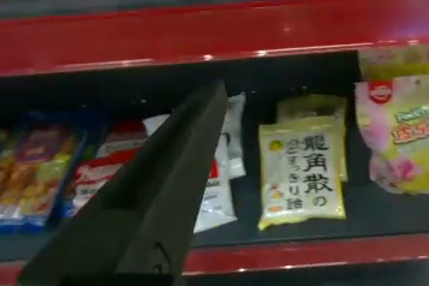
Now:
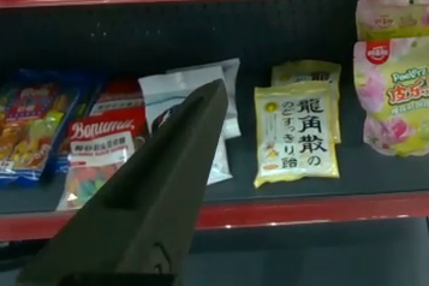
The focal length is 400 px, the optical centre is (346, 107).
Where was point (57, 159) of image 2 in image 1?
[63, 203]
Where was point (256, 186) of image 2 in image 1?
[261, 229]
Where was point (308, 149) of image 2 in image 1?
[313, 189]
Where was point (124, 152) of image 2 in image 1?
hidden
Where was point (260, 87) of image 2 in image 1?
[264, 124]
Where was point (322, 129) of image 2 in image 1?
[328, 167]
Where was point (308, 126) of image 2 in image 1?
[313, 165]
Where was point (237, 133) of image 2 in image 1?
[241, 173]
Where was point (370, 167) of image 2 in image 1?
[378, 206]
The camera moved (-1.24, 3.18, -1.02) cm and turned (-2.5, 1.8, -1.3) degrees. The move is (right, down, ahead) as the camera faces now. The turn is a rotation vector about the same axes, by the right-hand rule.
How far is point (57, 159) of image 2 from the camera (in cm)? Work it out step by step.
Match in image 1: (63, 203)
Lens distortion: small
With the camera's turn undone = (63, 203) rotated by (2.5, -1.8, 1.3) degrees = (44, 180)
Disparity in y = 180 − 159 = 21 px
Pixels from centre = 180 − 107 = 73 px
Depth = (focal length × move down − pixels from centre × move ahead) / disparity = (400 × 3.18 − 73 × (-1.02)) / 21 = (1272 − (-74.46)) / 21 = 1346.46 / 21 = 64.1 cm
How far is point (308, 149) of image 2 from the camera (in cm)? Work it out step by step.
Match in image 1: (313, 189)
Lens distortion: small
With the camera's turn undone = (313, 189) rotated by (2.5, -1.8, 1.3) degrees = (299, 170)
Disparity in y = 170 − 149 = 21 px
Pixels from centre = 170 − 107 = 63 px
Depth = (focal length × move down − pixels from centre × move ahead) / disparity = (400 × 3.18 − 63 × (-1.02)) / 21 = (1272 − (-64.26)) / 21 = 1336.26 / 21 = 63.6 cm
